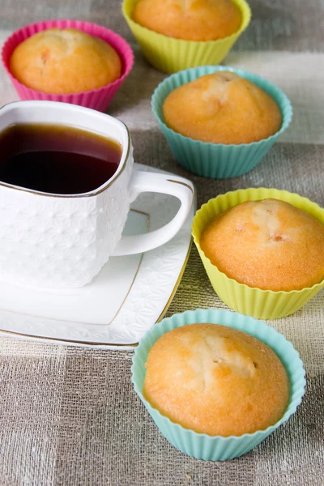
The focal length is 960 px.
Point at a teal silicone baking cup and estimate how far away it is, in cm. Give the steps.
Location: (217, 441)
Edges: (157, 425), (285, 339)
Apparent span = sqrt((285 - 157)**2 + (425 - 339)**2) = 154 px
Real span ~ 6.3 cm
Depth = focal length * real span / apparent span = 960 * 6.3 / 154 = 39.3 cm
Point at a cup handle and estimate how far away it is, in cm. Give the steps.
Location: (168, 228)
Edges: (136, 253), (174, 176)
Apparent span = sqrt((174 - 136)**2 + (253 - 176)**2) = 86 px
Real span ~ 4.0 cm
Depth = focal length * real span / apparent span = 960 * 4.0 / 86 = 44.7 cm
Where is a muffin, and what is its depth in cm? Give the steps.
Location: (215, 381)
Edges: (146, 363), (288, 398)
Apparent span = sqrt((288 - 146)**2 + (398 - 363)**2) = 146 px
Real span ~ 5.9 cm
Depth = focal length * real span / apparent span = 960 * 5.9 / 146 = 38.8 cm
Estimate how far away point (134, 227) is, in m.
0.490
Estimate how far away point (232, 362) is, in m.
0.387
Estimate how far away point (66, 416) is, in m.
0.409
